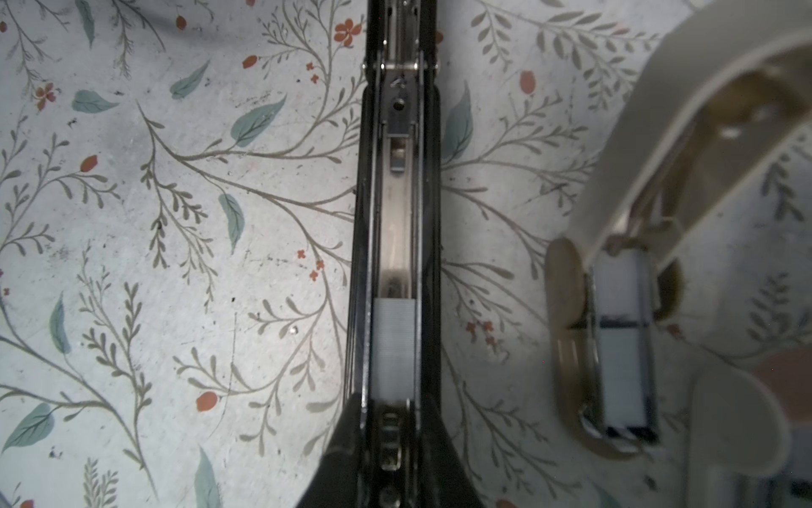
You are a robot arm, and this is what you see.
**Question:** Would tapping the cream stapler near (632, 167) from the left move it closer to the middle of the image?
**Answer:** No

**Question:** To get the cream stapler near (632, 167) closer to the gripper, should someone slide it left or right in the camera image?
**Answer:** Left

